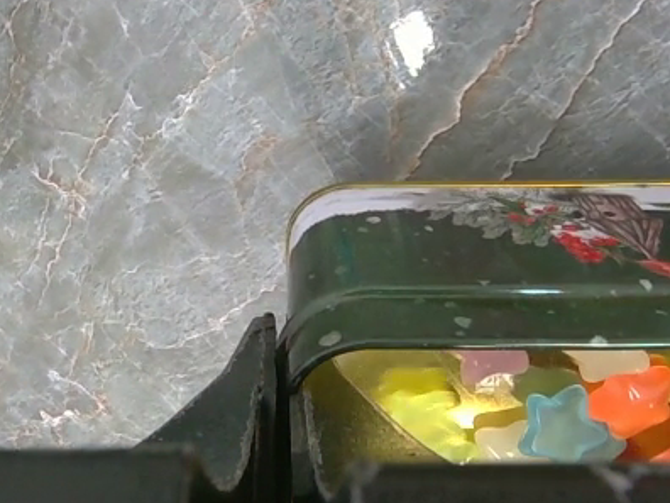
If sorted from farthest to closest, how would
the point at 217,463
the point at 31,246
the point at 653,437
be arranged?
the point at 31,246 > the point at 653,437 > the point at 217,463

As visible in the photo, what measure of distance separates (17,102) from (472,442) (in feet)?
0.564

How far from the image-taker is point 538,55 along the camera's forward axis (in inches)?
6.49

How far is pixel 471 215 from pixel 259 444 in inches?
2.77

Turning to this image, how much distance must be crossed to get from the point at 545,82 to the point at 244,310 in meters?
0.117

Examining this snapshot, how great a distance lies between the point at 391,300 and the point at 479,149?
3.24 inches

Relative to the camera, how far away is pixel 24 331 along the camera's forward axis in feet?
0.834

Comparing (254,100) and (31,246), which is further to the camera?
(31,246)

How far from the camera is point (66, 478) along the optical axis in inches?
1.27

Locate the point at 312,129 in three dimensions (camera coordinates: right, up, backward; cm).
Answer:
(-0.7, 3.4, -18.8)

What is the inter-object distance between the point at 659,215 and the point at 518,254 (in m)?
0.037

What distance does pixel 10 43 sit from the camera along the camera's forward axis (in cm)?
20.0

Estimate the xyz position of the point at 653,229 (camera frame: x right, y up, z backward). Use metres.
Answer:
(0.061, 0.004, -0.130)

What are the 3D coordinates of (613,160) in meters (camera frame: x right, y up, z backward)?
(0.070, 0.023, -0.171)

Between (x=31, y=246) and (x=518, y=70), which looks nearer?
(x=518, y=70)

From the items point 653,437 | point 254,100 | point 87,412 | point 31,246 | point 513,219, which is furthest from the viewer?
point 87,412

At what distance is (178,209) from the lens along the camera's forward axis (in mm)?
211

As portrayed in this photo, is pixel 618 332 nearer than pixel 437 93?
Yes

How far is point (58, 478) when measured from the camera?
32 mm

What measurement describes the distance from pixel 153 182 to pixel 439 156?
90 mm

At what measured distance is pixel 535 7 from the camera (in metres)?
0.160

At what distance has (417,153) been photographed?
18.3cm

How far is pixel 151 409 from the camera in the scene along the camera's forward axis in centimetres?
25.4
